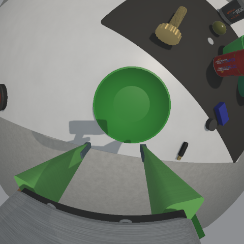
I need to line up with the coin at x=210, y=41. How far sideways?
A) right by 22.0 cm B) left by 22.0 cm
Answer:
A
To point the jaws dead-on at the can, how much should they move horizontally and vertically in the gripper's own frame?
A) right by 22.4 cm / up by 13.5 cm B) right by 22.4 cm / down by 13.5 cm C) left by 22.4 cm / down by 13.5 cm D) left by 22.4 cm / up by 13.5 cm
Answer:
A
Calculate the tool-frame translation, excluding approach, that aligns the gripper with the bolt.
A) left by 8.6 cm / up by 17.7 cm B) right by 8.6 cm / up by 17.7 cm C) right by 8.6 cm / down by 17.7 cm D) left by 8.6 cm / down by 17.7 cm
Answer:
B
